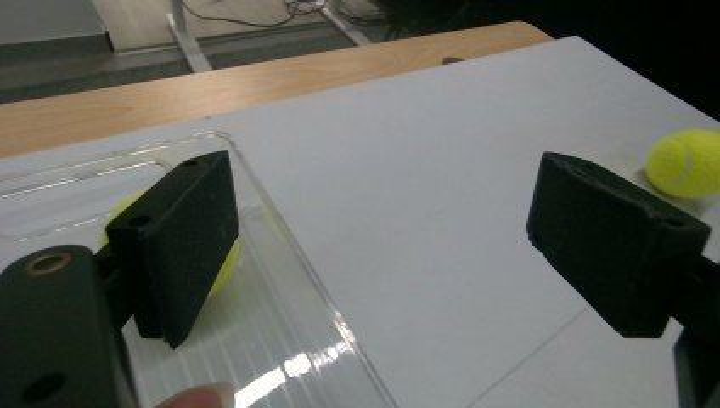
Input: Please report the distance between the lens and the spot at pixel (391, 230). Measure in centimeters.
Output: 27.9 centimeters
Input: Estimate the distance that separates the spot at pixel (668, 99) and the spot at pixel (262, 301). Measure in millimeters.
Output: 611 millimeters
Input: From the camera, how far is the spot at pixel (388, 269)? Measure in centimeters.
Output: 25.6 centimeters
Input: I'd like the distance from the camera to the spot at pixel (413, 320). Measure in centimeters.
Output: 23.5 centimeters
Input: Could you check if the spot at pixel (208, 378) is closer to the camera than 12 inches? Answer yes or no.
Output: Yes
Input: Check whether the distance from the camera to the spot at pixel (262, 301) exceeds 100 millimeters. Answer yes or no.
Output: Yes
